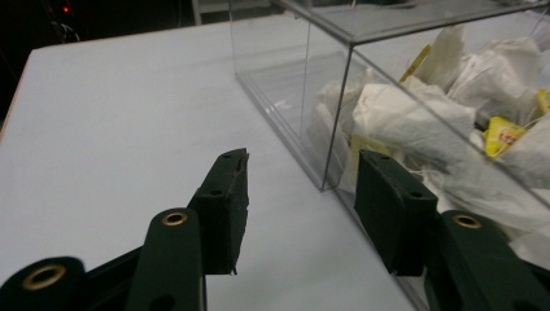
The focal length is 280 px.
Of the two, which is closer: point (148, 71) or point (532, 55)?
point (532, 55)

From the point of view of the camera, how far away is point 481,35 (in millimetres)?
187

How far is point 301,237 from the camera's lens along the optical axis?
181 mm

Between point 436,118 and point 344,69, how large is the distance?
2.27 inches

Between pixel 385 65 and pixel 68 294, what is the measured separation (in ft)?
0.589

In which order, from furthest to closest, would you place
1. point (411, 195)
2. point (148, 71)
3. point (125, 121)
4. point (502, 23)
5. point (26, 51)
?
point (26, 51)
point (148, 71)
point (125, 121)
point (502, 23)
point (411, 195)

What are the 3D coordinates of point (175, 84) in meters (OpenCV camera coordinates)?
(-0.111, -0.079, 0.313)

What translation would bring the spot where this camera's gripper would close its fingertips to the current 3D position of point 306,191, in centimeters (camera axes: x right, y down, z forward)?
(1.4, 1.9, 9.5)

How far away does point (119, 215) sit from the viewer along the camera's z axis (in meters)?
0.191

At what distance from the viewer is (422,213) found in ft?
0.234

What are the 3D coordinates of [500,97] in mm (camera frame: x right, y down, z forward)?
(135, -35, 167)

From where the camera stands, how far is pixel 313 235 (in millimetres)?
183

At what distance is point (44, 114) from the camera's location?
27.2 cm

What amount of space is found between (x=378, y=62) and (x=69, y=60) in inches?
14.83

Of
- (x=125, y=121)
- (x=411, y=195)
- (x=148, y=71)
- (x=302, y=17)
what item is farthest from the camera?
(x=148, y=71)

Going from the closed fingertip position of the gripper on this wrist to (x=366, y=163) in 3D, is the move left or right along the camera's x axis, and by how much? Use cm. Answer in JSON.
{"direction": "right", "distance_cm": 2.1}

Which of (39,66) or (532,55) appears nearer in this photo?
(532,55)

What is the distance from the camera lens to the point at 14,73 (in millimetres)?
1082

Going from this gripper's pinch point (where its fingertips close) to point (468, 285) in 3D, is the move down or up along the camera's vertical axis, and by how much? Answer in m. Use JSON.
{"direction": "down", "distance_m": 0.017}

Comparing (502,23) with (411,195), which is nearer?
(411,195)

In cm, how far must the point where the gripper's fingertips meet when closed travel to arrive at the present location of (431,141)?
7.6

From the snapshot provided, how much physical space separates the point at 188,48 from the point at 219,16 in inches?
71.37

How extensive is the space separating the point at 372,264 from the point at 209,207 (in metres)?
0.132

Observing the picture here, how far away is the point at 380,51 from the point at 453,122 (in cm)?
5.4

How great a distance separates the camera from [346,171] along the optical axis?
0.182 meters

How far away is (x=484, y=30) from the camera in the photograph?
184mm

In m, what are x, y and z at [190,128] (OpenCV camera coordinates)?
(-0.078, -0.025, 0.258)
